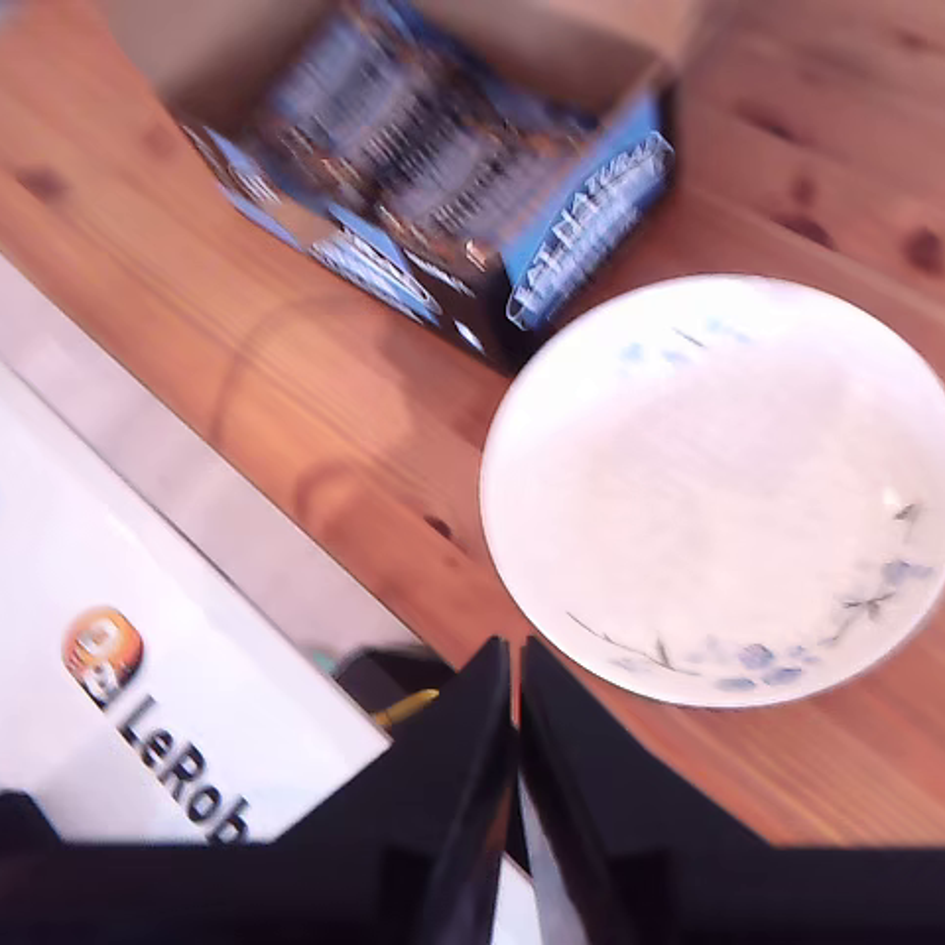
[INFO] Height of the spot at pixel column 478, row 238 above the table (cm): 2.3
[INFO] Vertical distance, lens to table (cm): 38.1
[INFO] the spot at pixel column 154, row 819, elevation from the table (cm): 1.8
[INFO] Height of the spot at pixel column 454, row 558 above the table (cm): 0.0
